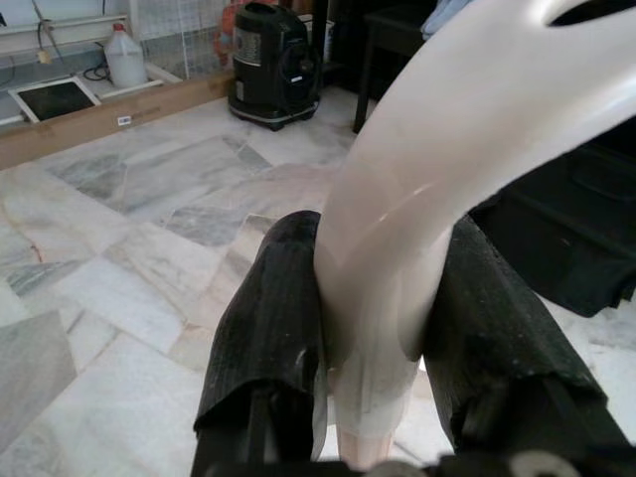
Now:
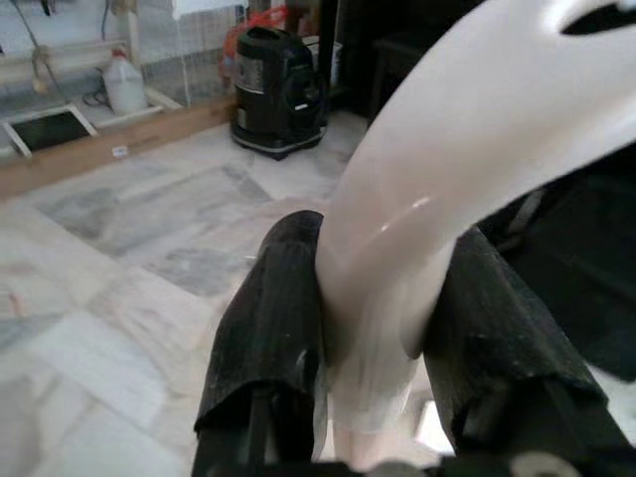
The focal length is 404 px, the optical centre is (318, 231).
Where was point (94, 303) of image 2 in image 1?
[111, 252]
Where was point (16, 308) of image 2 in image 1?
[39, 256]
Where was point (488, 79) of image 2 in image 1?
moved
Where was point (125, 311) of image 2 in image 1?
[140, 258]
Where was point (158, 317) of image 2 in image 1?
[170, 263]
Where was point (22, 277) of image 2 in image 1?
[42, 230]
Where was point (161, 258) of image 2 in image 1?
[170, 215]
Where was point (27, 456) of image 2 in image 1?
[62, 375]
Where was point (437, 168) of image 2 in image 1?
moved
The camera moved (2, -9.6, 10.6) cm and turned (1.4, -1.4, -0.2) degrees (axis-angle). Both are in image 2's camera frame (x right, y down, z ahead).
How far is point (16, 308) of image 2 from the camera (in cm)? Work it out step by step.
In image 1: (39, 256)
Lens distortion: small
Without the rotation = (39, 256) rotated by (-1.4, 1.4, 0.2) degrees = (53, 264)
Disparity in y = 264 - 308 = -44 px
Pixels from centre = 264 - 231 = 33 px
Depth = (focal length × move down - pixels from centre × move ahead) / disparity = (404 × (-9.6) - 33 × 10.6) / (-44) = (-3878.4 - 349.8) / (-44) = -4228.2 / (-44) = 96.1 cm
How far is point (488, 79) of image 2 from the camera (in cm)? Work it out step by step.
In image 1: it moved, so can't triangulate
Depth ≈ 7.1 cm
